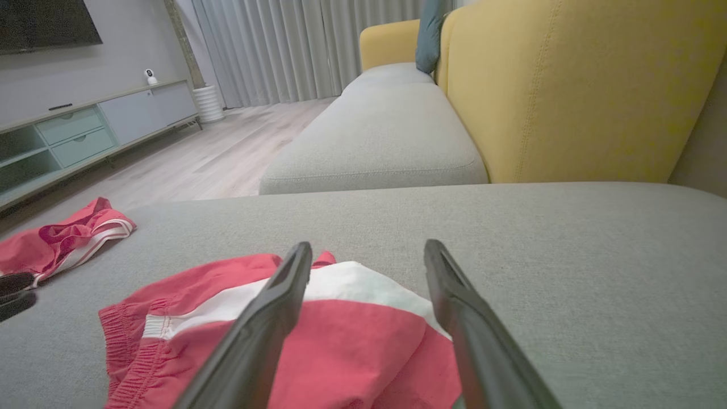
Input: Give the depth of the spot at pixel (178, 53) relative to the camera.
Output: 3.06 m
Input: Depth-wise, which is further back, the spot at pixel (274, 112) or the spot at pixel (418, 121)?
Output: The spot at pixel (274, 112)
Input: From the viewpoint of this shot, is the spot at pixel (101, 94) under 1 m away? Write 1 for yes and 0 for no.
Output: 0
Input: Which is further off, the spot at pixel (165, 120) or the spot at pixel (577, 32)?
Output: The spot at pixel (165, 120)
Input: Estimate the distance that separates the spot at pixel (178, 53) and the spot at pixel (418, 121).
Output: 3.57 m
